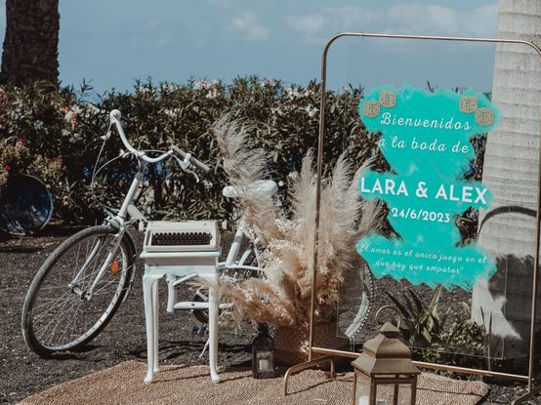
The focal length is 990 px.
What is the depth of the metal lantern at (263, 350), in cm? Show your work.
Edges: (261, 323), (264, 377)
Real size: about 31.7 cm
Apparent size = sqrt((264 - 261)^2 + (377 - 323)^2) = 54 px
Depth = focal length * real size / apparent size = 990 * 31.7 / 54 = 581.2 cm
